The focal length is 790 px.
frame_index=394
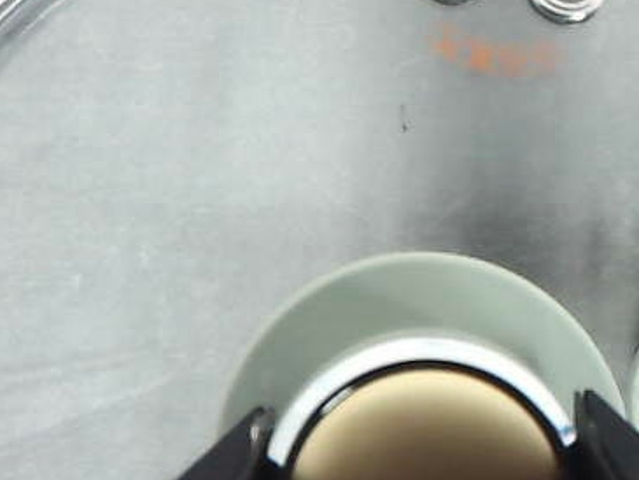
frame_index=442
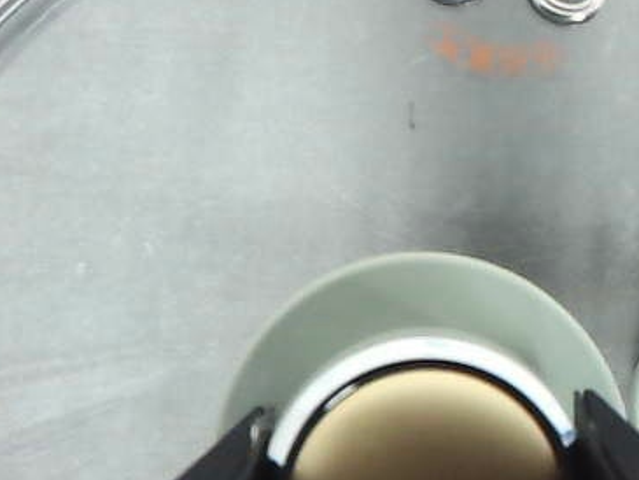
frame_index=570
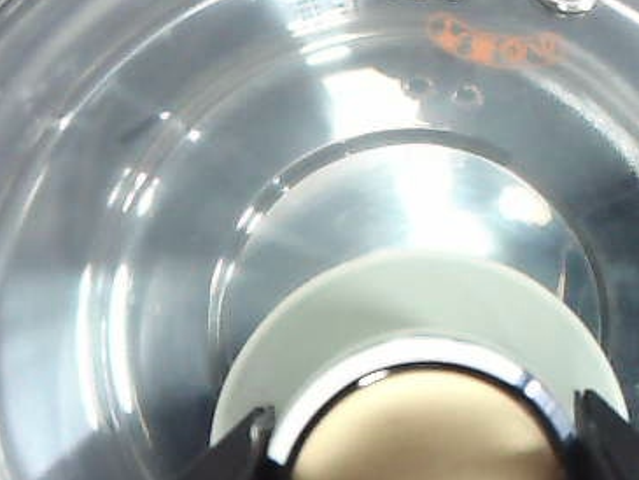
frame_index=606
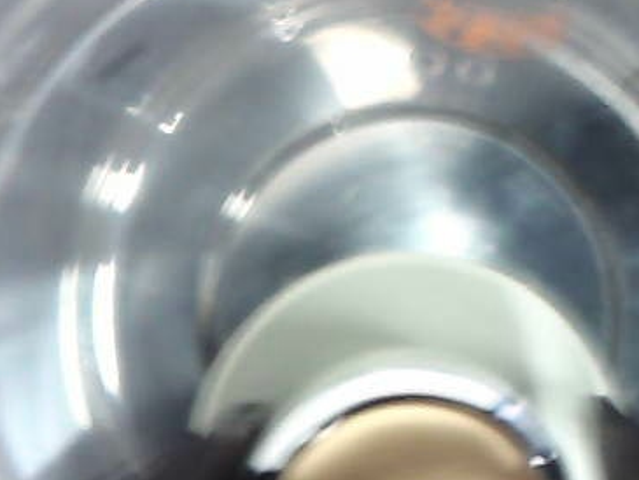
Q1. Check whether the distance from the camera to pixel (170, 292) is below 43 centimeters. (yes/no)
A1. yes

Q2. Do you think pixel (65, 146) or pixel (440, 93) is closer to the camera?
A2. Going with pixel (65, 146).

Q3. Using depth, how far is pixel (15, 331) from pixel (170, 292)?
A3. Just about 5.0 centimeters.

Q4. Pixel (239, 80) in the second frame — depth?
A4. I'd say 45.4 centimeters.

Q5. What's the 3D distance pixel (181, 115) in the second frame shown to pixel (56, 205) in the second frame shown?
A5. The distance is about 8.2 centimeters.

